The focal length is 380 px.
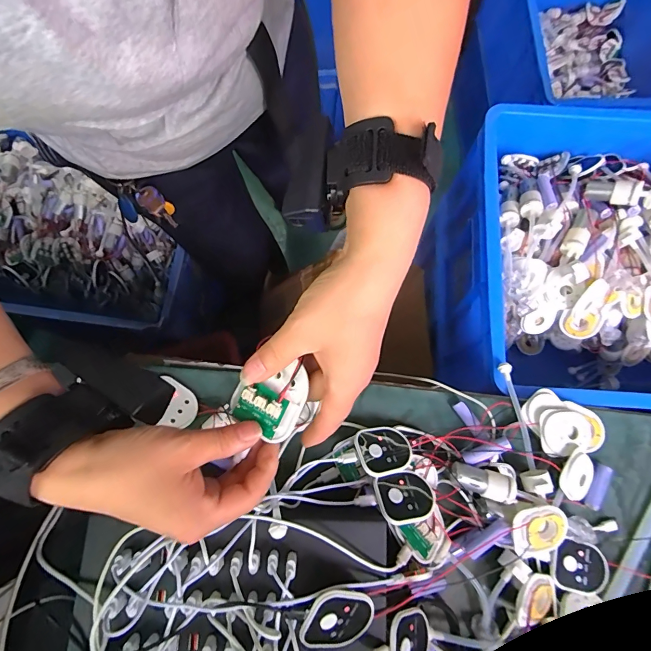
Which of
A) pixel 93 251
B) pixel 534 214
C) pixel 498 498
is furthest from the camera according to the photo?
pixel 93 251

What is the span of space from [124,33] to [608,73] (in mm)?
1414

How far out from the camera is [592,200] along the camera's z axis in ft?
1.701

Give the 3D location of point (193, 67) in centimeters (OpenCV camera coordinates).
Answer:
(-7.2, -14.1, 20.7)

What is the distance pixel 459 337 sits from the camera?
63.4cm

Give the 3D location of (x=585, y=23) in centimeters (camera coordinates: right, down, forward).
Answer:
(77.1, -89.6, 111.6)

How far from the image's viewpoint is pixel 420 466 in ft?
1.301

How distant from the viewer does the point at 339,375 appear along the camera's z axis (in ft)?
0.724

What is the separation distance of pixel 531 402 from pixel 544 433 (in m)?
0.035

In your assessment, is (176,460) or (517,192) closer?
(176,460)

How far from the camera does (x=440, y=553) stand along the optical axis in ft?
1.189

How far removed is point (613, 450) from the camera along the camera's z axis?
0.432 metres

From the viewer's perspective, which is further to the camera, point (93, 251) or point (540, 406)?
point (93, 251)

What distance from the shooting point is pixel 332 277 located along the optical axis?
213 millimetres

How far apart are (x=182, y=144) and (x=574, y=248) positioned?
0.485 meters

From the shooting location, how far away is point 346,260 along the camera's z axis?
21.3 centimetres

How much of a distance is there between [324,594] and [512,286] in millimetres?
405

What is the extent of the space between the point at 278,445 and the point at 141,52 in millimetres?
230

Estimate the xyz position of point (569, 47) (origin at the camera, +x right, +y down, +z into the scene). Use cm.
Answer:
(70.8, -80.6, 109.3)

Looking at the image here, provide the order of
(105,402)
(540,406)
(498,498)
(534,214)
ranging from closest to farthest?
(105,402)
(498,498)
(540,406)
(534,214)

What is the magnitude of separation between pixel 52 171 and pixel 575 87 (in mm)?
1385

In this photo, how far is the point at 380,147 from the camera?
0.678ft

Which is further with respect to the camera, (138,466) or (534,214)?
(534,214)
